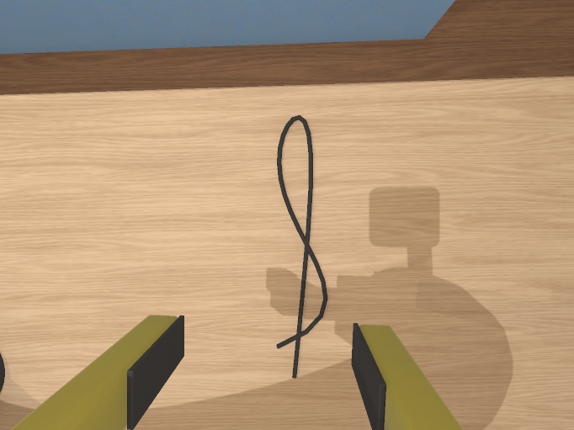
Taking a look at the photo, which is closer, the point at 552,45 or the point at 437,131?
the point at 437,131

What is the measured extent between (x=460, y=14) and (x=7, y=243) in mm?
1171

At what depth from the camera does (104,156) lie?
0.964ft

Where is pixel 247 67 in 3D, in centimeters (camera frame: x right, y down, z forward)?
(-11.7, -44.0, 93.5)

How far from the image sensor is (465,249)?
29.5cm

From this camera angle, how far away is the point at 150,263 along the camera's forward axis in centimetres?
29.8

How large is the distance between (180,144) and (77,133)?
0.10m

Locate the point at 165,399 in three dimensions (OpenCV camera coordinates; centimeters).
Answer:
(-11.9, 18.0, 30.4)

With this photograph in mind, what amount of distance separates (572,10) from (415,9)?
538mm

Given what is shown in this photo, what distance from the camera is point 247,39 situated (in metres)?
0.90

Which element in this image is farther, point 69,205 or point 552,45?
point 552,45

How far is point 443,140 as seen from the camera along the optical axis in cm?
29.0

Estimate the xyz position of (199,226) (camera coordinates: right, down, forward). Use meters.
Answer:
(-0.083, 0.011, 0.296)

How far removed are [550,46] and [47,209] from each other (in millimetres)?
1278

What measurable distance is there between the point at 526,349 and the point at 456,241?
12.3cm

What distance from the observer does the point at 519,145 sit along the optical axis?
0.950ft

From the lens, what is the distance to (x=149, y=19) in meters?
0.79

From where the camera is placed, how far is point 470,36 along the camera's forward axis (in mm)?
925

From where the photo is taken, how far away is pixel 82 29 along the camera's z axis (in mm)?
824

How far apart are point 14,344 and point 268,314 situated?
25.0cm
